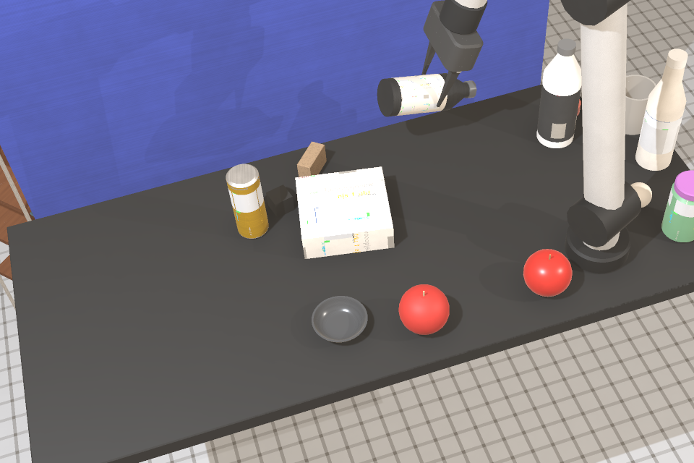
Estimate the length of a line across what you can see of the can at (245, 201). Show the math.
True size ≈ 5.0 cm
Opposite edges: (232, 204), (263, 198)
Apparent size = sqrt((263 - 232)^2 + (204 - 198)^2) = 32 px
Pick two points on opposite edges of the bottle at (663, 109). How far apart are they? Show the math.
True size ≈ 5.9 cm
Opposite edges: (647, 105), (682, 114)
Apparent size = sqrt((682 - 647)^2 + (114 - 105)^2) = 36 px
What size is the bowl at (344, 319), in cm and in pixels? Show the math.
True size ≈ 8.6 cm
Opposite edges: (311, 319), (367, 319)
Apparent size = 367 - 311 = 56 px
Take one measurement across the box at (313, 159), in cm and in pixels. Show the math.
True size ≈ 6.7 cm
Opposite edges: (303, 176), (323, 145)
Apparent size = sqrt((323 - 303)^2 + (176 - 145)^2) = 37 px
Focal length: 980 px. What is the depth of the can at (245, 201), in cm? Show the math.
Depth = focal length * true size / apparent size = 980 * 5.0 / 32 = 153.1 cm
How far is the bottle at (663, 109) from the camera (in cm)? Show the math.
Depth = focal length * true size / apparent size = 980 * 5.9 / 36 = 160.6 cm
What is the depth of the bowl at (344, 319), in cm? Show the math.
Depth = focal length * true size / apparent size = 980 * 8.6 / 56 = 150.5 cm
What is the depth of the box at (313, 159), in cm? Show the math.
Depth = focal length * true size / apparent size = 980 * 6.7 / 37 = 177.5 cm
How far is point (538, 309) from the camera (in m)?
1.519
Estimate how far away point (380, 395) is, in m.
2.452
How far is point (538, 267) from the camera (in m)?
1.493
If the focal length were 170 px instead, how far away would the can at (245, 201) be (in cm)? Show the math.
Depth = focal length * true size / apparent size = 170 * 5.0 / 32 = 26.6 cm
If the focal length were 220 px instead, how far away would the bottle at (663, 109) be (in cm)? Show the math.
Depth = focal length * true size / apparent size = 220 * 5.9 / 36 = 36.1 cm
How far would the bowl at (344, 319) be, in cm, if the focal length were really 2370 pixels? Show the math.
Depth = focal length * true size / apparent size = 2370 * 8.6 / 56 = 364.0 cm
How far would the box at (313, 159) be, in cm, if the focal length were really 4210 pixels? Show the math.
Depth = focal length * true size / apparent size = 4210 * 6.7 / 37 = 762.4 cm
